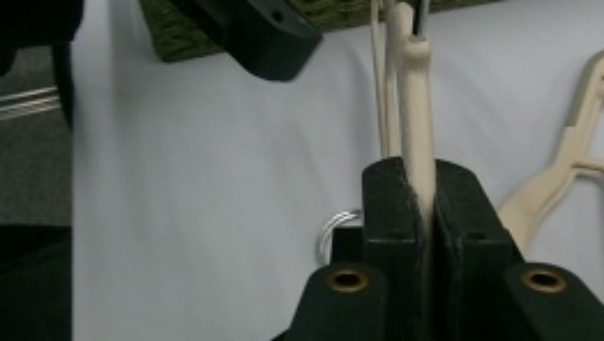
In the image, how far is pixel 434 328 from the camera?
0.277 feet

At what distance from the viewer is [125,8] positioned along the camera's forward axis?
1.356 feet

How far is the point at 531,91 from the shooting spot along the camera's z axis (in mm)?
318

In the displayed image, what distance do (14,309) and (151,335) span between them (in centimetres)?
15.0

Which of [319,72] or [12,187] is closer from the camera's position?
[319,72]

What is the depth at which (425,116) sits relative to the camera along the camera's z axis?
3.98 inches

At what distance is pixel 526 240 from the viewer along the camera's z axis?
0.24 m

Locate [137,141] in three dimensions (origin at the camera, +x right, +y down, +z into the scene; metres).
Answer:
(-0.096, -0.017, 0.311)

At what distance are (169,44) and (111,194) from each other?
0.396ft

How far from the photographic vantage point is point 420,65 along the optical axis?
0.10 meters

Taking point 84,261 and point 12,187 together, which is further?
point 12,187

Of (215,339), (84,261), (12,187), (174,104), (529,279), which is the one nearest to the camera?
(529,279)

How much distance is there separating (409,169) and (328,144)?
0.662ft

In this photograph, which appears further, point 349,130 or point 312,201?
point 349,130

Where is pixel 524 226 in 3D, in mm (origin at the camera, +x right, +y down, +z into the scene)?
(113, 29, 241)

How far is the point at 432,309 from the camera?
3.30 inches

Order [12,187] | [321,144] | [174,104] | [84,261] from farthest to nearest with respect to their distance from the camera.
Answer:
[12,187] > [174,104] > [321,144] > [84,261]

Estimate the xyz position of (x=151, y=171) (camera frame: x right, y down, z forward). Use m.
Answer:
(-0.083, 0.001, 0.295)

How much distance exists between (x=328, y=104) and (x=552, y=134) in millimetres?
141

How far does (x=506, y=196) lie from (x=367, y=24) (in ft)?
0.59

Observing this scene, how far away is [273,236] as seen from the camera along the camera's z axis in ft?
0.85

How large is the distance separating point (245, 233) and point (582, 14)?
31.7 centimetres

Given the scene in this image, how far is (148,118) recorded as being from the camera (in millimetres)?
324
